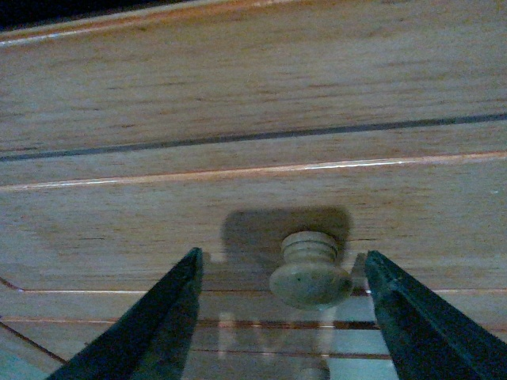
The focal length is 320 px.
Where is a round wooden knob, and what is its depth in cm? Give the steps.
Location: (310, 273)
Edges: (303, 308), (326, 232)
Apparent size = √((326 - 303)² + (308 - 232)²) = 79 px
Real size ≈ 2.4 cm
Depth = focal length × real size / apparent size = 320 × 2.4 / 79 = 9.7 cm
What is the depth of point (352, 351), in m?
0.167
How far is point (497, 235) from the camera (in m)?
0.094
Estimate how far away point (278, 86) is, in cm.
6.7
